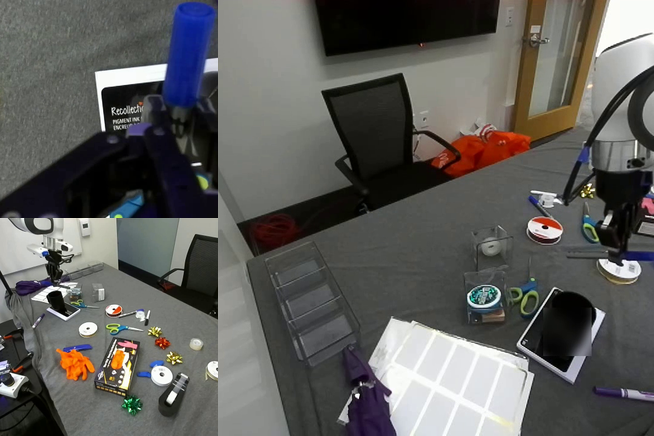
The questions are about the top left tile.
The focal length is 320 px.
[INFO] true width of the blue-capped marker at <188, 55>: 1.7 centimetres.
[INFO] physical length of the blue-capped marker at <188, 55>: 5.1 centimetres.
